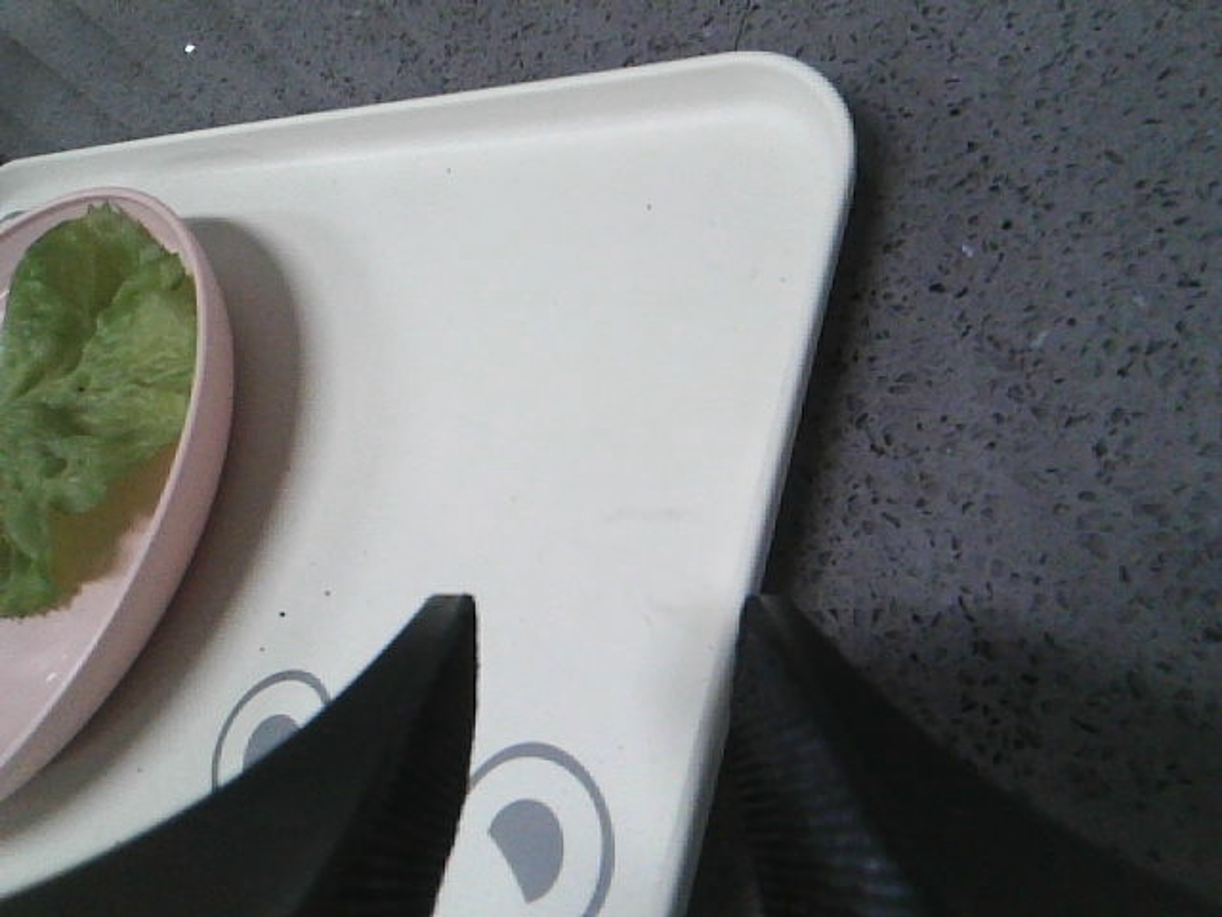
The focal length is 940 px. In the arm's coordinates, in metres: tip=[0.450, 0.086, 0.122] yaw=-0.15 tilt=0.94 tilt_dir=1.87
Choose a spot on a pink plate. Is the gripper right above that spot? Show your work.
Pink plate: pixel (111, 621)
Going straight down, the gripper lands at: (710, 707)
Offset right in the image: about -0.138 m
Offset up in the image: about 0.027 m
Image right, in the arm's axes = (cos(yaw), sin(yaw)) = (cos(-0.15), sin(-0.15)) = (0.989, -0.149)
Image up, in the arm's axes = (-sin(yaw), cos(yaw)) = (0.149, 0.989)
Move = offset right * image right + offset up * image up = -0.138 * (0.989, -0.149) + 0.027 * (0.149, 0.989) = (-0.132, 0.047) m
New position = tip + move = (0.450, 0.086) + (-0.132, 0.047) = (0.318, 0.133) m
Length of the move = sqrt((-0.132)^2 + 0.047^2) = 0.140 m
Lined up (within 0.02 m)? 0.140 >= 0.02, so no
